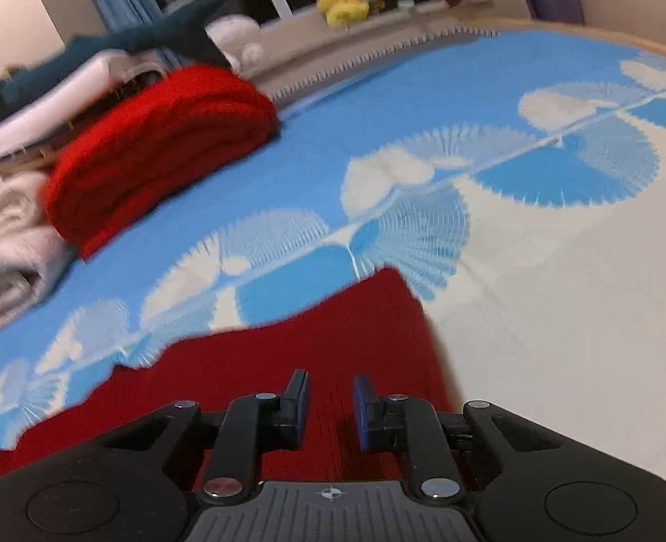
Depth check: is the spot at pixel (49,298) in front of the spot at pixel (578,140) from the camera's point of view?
no
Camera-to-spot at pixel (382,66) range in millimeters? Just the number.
950
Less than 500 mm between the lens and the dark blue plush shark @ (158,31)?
no
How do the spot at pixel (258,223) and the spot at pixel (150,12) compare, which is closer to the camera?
spot at pixel (258,223)
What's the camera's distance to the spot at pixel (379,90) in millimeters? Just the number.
780
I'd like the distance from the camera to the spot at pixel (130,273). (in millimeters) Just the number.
581
